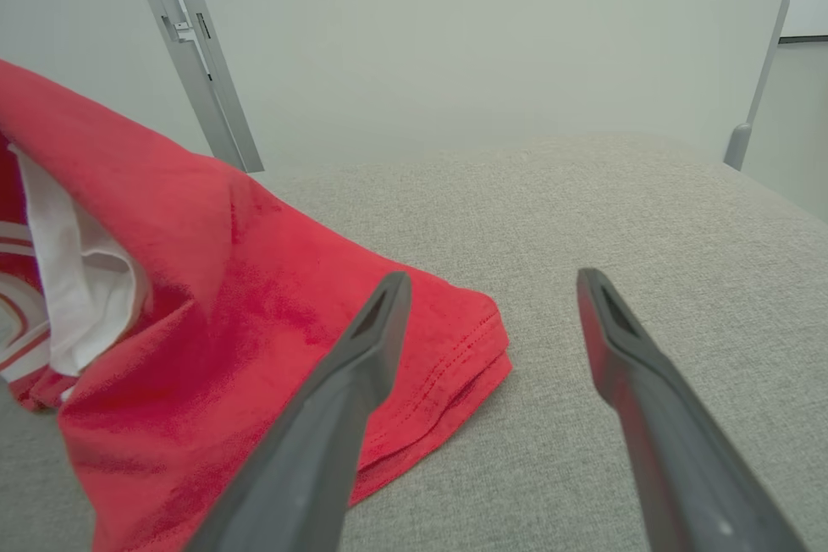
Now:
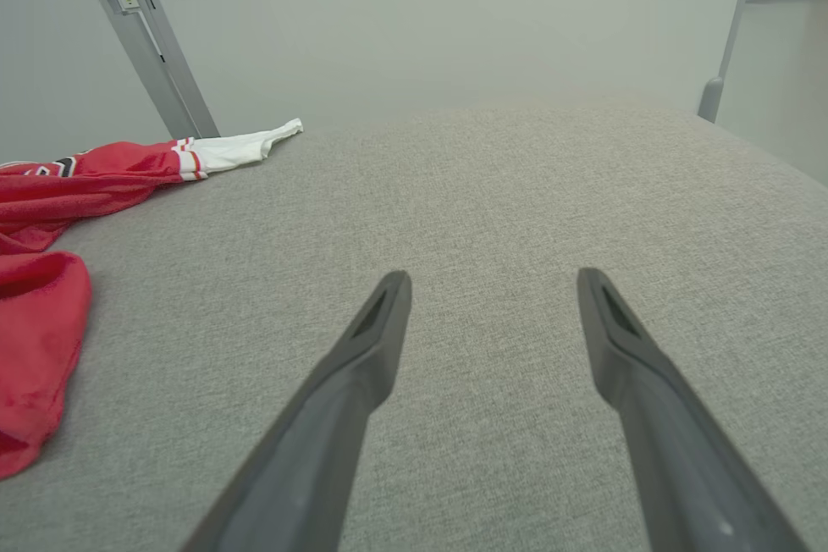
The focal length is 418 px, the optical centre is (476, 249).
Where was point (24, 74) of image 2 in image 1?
[82, 93]
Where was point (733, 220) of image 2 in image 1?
[766, 277]
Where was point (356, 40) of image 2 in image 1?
[395, 75]
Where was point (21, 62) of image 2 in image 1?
[81, 81]
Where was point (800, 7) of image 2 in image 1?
out of view
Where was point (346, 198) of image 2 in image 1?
[386, 234]
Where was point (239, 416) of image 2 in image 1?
hidden
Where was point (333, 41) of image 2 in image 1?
[373, 76]
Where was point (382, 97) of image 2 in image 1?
[415, 130]
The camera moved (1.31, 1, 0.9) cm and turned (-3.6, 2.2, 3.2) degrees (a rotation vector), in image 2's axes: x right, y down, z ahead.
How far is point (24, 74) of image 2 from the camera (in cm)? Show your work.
In image 1: (82, 93)
Lens distortion: too large to triangulate
Depth by eye ≈ 58.3 cm
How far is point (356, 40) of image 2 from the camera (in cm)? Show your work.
In image 1: (395, 75)
Lens distortion: small
With the camera's turn undone = (395, 75) rotated by (3.6, -2.2, -3.2) degrees = (365, 47)
Disparity in x = 365 - 356 = 9 px, too small to triangulate
Depth by eye ≈ 66.6 cm
